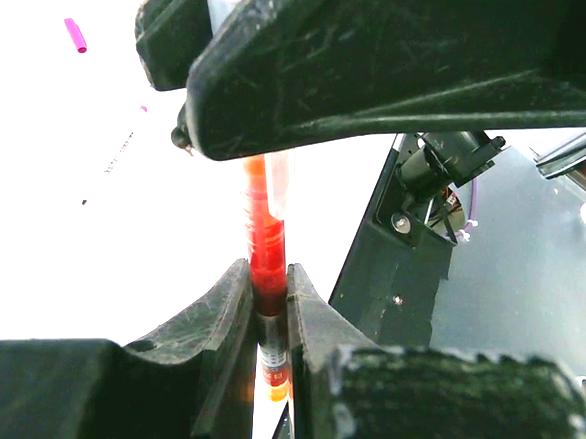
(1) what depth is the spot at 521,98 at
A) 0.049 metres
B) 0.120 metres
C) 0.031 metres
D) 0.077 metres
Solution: D)
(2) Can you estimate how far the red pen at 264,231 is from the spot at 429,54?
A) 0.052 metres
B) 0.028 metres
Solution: A)
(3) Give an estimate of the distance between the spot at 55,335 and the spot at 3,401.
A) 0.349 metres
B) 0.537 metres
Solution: A)
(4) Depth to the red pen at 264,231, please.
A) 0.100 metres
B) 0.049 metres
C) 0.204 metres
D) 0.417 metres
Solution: A)
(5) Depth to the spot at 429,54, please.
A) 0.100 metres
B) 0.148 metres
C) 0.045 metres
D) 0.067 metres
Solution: D)
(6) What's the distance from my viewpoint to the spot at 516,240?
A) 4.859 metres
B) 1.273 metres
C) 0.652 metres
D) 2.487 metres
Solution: C)
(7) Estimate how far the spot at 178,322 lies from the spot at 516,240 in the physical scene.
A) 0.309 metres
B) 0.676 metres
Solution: B)
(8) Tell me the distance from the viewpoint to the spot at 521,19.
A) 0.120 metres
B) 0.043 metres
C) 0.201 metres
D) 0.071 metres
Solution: D)
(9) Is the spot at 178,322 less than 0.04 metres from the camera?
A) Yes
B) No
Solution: B)
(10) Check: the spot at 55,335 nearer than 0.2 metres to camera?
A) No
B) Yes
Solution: A)
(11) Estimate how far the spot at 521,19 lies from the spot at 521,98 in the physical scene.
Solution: 0.014 metres
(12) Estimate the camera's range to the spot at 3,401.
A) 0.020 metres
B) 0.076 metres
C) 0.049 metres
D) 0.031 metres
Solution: D)
